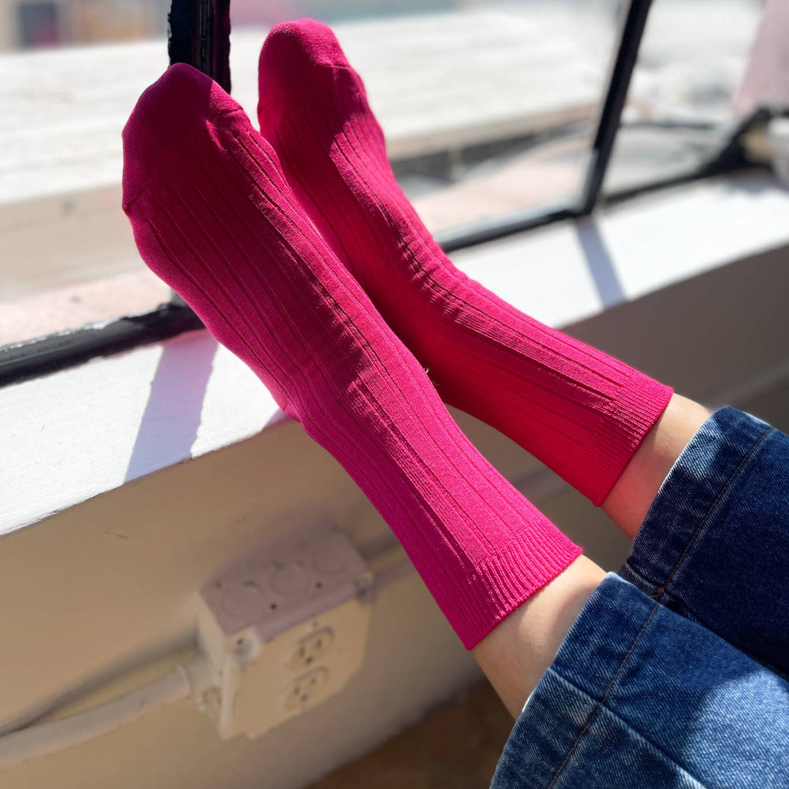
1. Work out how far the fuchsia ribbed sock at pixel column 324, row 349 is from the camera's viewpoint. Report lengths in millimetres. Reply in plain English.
That's 659 millimetres.
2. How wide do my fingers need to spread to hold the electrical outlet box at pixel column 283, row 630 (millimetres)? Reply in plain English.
Looks like 102 millimetres.
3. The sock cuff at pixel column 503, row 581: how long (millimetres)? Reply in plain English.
75 millimetres.
